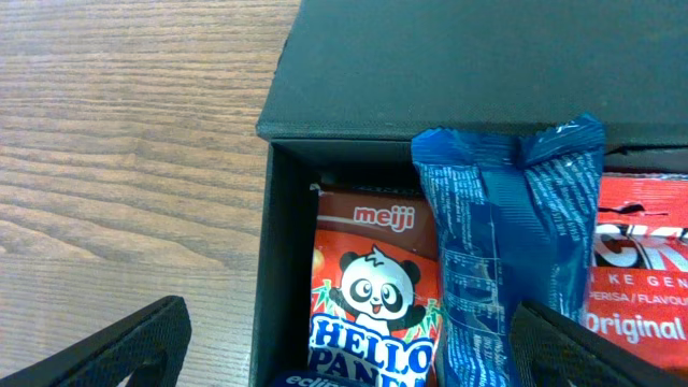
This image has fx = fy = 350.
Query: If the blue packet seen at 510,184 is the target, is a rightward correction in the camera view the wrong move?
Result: No
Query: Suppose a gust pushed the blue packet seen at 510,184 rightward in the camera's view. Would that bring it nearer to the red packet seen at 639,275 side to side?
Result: Yes
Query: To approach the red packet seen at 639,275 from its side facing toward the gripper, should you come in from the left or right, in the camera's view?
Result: Left
